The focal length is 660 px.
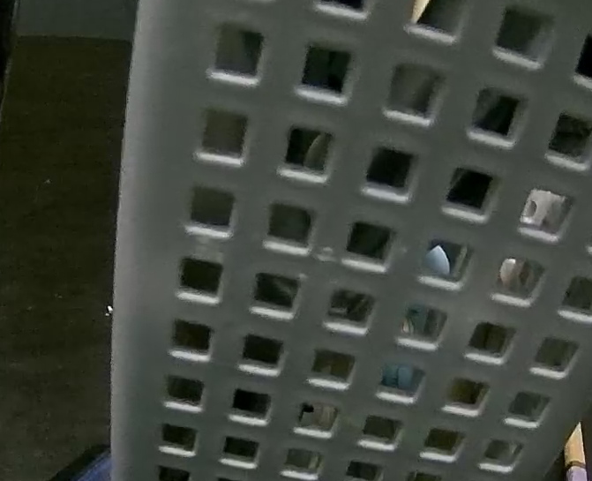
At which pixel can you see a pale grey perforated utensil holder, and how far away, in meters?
(370, 221), 0.077 meters

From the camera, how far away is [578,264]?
77mm

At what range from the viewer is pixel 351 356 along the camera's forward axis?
3.45 inches

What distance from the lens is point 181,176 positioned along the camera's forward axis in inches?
2.98

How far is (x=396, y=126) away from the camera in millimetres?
71

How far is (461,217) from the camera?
2.97 inches

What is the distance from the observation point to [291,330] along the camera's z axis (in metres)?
0.09

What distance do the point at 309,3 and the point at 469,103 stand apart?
0.066 feet

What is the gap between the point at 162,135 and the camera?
7.4 centimetres

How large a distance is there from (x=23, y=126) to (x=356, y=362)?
1.112 feet

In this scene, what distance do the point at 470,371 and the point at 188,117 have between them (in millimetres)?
50

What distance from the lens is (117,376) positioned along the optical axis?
92 millimetres

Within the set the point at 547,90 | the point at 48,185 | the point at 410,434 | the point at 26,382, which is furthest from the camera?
the point at 48,185

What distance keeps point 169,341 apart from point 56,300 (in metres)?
0.16

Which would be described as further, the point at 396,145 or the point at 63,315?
the point at 63,315

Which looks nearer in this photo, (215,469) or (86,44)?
(215,469)

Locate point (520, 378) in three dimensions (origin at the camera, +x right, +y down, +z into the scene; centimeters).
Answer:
(3.1, 1.9, 8.6)

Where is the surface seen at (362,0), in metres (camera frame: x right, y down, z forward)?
(0.007, -0.026, 0.067)
